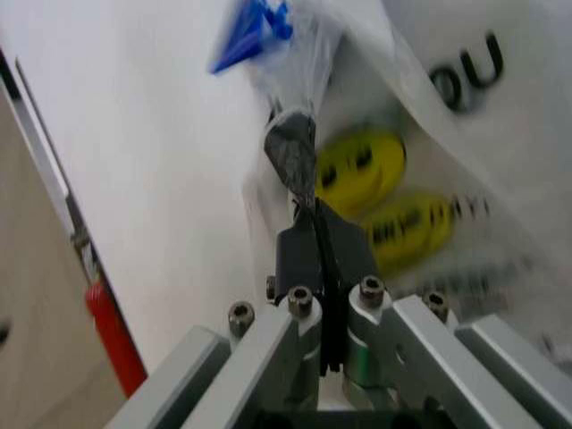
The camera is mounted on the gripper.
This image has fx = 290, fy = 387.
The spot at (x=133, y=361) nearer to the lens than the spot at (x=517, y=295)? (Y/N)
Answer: N
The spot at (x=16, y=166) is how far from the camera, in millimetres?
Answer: 1603 mm
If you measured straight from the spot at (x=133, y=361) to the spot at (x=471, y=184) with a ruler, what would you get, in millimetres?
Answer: 941 mm
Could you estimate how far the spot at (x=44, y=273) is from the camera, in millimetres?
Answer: 1665 mm
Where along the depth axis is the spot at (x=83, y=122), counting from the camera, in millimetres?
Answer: 658 mm
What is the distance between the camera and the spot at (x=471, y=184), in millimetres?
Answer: 262 mm
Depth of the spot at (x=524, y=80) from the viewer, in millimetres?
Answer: 217 mm
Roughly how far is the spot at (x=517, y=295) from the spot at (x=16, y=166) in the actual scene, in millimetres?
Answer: 2186 mm
